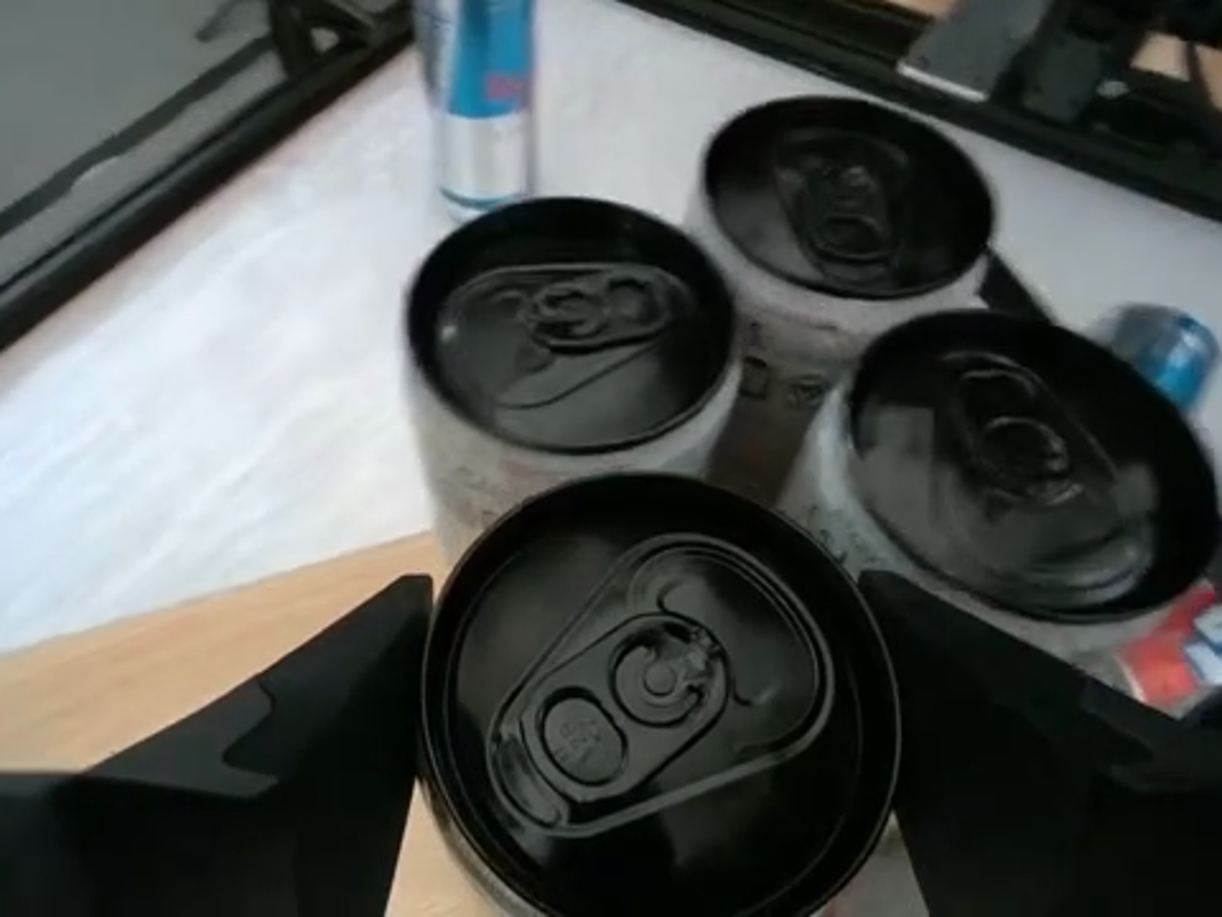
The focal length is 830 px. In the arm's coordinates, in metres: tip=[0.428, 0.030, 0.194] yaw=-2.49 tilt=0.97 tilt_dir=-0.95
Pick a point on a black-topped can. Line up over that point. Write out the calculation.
Black-topped can: at (650, 686)
Where the gripper would land: (625, 610)
Offset right in the image: about 0.000 m
Offset up in the image: about -0.015 m
Image right, in the arm's axes = (cos(yaw), sin(yaw)) = (cos(-2.49), sin(-2.49)) = (-0.795, -0.606)
Image up, in the arm's axes = (-sin(yaw), cos(yaw)) = (0.606, -0.795)
Move = offset right * image right + offset up * image up = 0.000 * (-0.795, -0.606) + (-0.015) * (0.606, -0.795) = (-0.009, 0.012) m
Target = tip + move = (0.428, 0.030) + (-0.009, 0.012) = (0.419, 0.042) m
Distance to move = sqrt((-0.009)^2 + 0.012^2) = 0.015 m
Lined up already (within 0.02 m)? 0.015 < 0.02, so yes
